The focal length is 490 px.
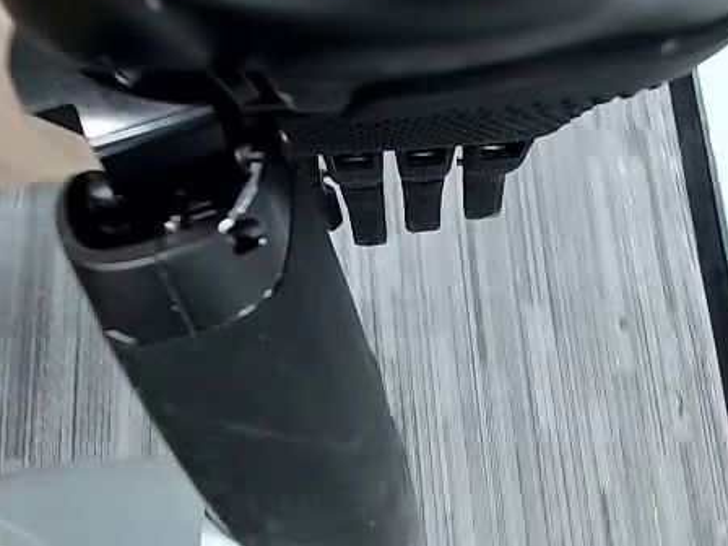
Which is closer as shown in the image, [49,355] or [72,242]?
[72,242]

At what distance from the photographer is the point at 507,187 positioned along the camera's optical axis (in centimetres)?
63.5

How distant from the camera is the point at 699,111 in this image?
660mm

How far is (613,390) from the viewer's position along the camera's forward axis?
58.6 centimetres

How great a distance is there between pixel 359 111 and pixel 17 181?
66.9cm

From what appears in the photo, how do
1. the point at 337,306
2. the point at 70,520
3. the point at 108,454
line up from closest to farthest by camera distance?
1. the point at 337,306
2. the point at 70,520
3. the point at 108,454

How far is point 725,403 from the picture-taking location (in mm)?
588

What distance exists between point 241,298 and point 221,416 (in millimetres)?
20

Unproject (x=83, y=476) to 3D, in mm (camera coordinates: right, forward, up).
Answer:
(-127, 225, -92)

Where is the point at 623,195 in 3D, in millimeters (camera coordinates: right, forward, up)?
(338, 639, 102)

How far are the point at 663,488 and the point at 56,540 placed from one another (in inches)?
24.15

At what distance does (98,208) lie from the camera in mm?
62

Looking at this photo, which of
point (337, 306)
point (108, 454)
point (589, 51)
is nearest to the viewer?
point (589, 51)

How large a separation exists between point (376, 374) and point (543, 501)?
1.840 ft

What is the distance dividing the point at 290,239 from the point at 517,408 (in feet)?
1.874

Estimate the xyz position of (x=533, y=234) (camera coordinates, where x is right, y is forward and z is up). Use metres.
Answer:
(0.216, 0.623, 0.049)

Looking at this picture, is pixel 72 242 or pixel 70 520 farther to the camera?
pixel 70 520

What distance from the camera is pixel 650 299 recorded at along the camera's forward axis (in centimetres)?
61.2

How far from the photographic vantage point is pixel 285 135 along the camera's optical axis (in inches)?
2.66

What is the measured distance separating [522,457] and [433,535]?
0.437 feet

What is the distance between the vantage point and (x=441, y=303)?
1.963 ft

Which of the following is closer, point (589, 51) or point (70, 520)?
point (589, 51)

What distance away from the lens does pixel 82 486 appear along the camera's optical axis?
8.58 inches
